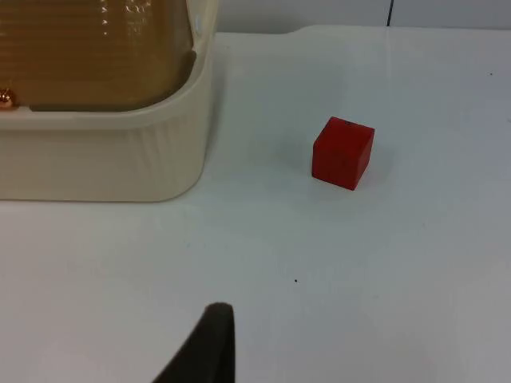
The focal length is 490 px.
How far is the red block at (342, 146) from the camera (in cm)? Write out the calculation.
True size ≈ 6.8 cm
Edges: (332, 184), (350, 122)
Size in the image = √((350 − 332)² + (184 − 122)²) = 65 px
Distance from the camera = focal length × true size ÷ size in the image = 490 × 6.8 ÷ 65 = 51.3 cm
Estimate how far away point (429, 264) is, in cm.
45.5
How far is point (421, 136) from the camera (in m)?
0.568
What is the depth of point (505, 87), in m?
0.620
